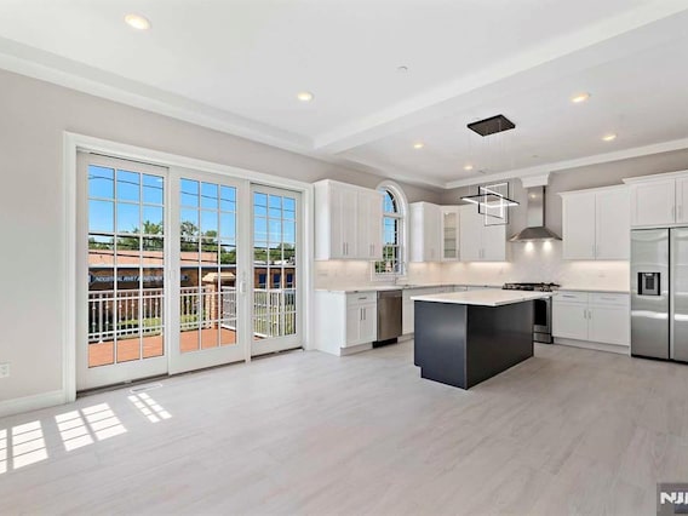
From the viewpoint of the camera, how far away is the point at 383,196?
6.54 m

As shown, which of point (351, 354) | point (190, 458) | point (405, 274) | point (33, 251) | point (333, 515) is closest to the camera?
point (333, 515)

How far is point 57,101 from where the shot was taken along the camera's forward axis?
3.41 metres

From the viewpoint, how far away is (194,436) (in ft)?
9.20

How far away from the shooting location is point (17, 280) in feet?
10.5

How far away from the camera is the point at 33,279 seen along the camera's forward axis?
3.28m

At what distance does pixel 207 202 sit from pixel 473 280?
5.53 meters

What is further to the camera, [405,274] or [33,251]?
[405,274]

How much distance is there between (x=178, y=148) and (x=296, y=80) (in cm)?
161

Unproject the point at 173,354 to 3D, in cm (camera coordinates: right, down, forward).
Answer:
(-196, 111, 427)

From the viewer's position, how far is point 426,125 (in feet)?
15.3

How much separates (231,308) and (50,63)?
3003 mm

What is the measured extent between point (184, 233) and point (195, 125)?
4.16 ft

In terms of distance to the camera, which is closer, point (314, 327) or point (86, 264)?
point (86, 264)

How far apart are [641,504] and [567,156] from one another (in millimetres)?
5358

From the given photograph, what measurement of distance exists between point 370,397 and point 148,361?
248 centimetres

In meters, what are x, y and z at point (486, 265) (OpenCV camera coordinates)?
(2.90, 0.16, 7.49)

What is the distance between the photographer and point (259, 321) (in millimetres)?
5114

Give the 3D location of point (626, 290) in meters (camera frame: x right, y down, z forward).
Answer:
(4.38, 0.50, 5.69)

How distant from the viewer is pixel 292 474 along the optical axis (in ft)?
7.56

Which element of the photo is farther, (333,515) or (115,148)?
(115,148)

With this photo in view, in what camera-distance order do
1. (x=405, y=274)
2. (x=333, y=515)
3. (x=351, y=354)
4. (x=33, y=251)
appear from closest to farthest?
(x=333, y=515) < (x=33, y=251) < (x=351, y=354) < (x=405, y=274)

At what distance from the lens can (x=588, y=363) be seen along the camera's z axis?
15.9 ft
